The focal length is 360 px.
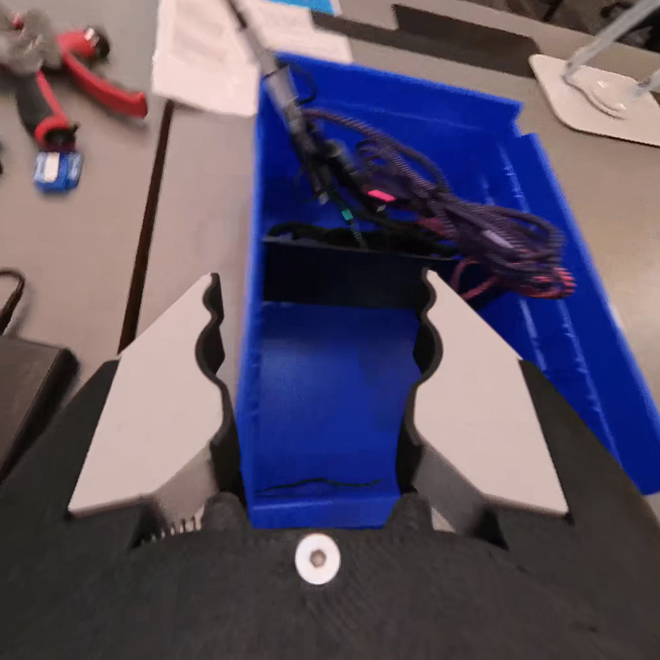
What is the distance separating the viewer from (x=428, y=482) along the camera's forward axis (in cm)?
7.1

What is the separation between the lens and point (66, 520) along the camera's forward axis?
5.8cm

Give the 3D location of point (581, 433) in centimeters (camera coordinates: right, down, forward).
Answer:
(4.9, 2.0, 7.4)

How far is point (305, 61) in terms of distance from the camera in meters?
0.238

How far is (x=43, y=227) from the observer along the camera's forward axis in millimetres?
270

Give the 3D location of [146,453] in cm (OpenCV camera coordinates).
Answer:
(-3.5, 2.3, 6.8)

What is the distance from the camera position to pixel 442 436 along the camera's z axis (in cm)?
7.2

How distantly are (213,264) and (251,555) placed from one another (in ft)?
0.834

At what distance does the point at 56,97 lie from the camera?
12.51 inches

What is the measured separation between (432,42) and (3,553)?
65.1 centimetres

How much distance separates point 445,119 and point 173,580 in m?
0.338

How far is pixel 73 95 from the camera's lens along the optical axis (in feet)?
1.061

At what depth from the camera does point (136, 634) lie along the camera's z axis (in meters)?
0.044

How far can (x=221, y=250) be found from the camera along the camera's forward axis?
0.283 m

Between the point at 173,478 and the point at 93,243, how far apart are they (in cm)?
28.2

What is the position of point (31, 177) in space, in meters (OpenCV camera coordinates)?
(-0.247, -0.126, 0.282)

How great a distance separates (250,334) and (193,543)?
0.379ft

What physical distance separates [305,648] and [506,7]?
10.813 ft
